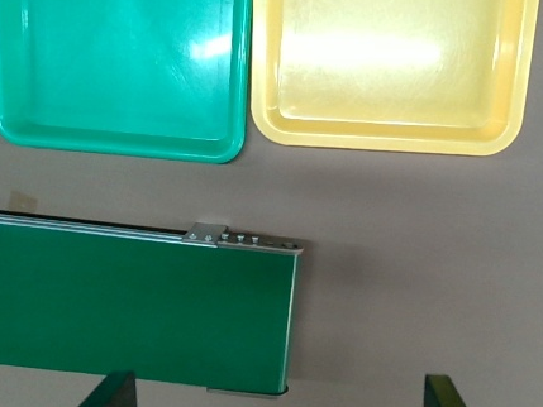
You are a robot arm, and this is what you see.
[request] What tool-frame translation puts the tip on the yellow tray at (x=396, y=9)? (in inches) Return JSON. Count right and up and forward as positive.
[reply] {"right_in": 3.6, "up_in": 8.6, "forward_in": 13.5}
